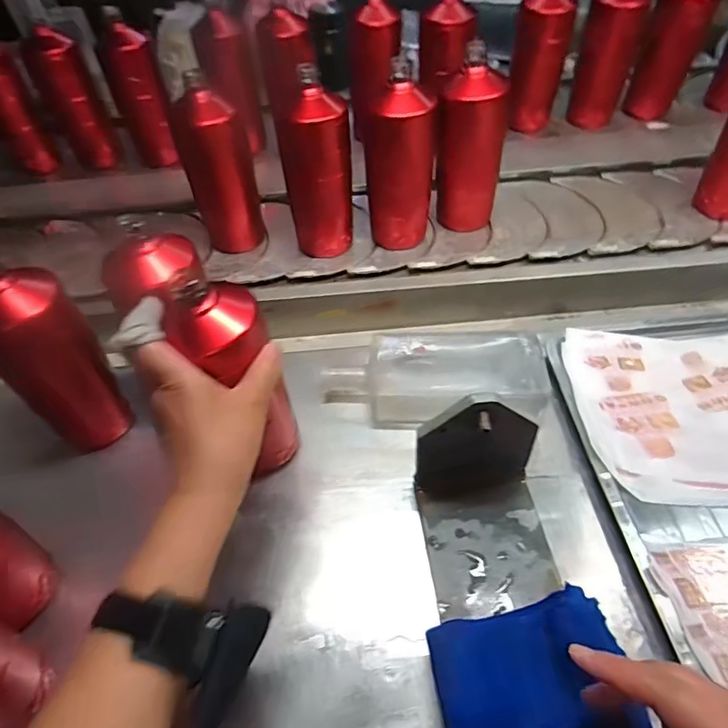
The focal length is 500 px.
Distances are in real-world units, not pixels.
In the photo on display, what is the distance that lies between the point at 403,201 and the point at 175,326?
368 mm

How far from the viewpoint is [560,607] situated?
367 millimetres

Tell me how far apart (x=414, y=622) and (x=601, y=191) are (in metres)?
0.629

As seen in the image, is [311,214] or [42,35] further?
[42,35]

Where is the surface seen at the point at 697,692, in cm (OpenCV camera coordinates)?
(16.6, 16.3, 25.3)

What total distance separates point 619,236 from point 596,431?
313mm

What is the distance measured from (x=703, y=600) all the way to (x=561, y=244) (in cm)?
42.6

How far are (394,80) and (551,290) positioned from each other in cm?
30.4

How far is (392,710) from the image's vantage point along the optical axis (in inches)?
14.23

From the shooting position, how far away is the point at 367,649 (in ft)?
1.275

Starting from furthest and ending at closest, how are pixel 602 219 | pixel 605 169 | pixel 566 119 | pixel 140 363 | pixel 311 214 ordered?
pixel 566 119
pixel 605 169
pixel 602 219
pixel 311 214
pixel 140 363

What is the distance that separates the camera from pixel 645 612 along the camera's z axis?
1.282 ft

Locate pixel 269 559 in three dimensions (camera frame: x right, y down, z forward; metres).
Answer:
(-0.082, 0.169, 0.437)

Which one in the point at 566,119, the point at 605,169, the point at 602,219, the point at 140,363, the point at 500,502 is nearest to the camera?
the point at 140,363

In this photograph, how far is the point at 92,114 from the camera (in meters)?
0.831

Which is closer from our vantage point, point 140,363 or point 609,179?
point 140,363

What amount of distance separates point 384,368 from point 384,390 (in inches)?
1.04

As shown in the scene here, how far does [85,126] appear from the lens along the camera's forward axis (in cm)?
84.7

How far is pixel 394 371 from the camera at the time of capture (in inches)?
20.28

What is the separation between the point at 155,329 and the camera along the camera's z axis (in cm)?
34.7

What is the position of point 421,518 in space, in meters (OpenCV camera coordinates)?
(0.051, 0.139, 0.455)

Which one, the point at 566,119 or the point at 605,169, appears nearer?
the point at 605,169

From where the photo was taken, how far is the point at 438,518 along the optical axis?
0.445 meters
